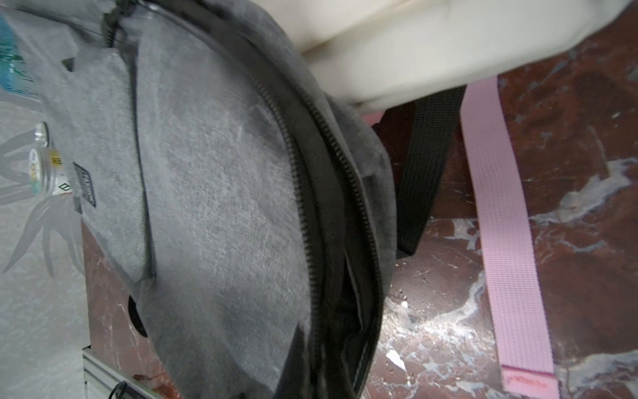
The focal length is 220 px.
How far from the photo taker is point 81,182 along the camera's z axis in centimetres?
23.6

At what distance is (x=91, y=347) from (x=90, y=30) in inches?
27.24

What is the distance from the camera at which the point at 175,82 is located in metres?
0.104

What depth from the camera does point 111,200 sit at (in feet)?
0.694

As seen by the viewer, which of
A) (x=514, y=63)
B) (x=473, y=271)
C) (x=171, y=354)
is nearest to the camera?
(x=514, y=63)

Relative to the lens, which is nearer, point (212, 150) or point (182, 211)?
point (212, 150)

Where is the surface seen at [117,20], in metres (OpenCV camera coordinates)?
(-0.121, -0.105, 0.139)

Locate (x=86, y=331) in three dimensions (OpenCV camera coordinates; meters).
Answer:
(-0.571, 0.309, 0.567)

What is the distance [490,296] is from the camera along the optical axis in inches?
5.75

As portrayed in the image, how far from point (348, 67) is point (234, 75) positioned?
0.160 feet

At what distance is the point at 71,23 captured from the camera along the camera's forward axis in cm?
16.9

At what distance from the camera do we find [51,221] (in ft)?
1.757

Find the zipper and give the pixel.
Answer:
[353, 178]

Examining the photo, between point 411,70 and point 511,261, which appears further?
point 511,261

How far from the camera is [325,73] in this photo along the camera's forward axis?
10.3cm

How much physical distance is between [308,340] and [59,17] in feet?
0.897

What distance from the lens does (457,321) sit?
0.158 metres

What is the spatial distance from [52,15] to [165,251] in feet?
0.619
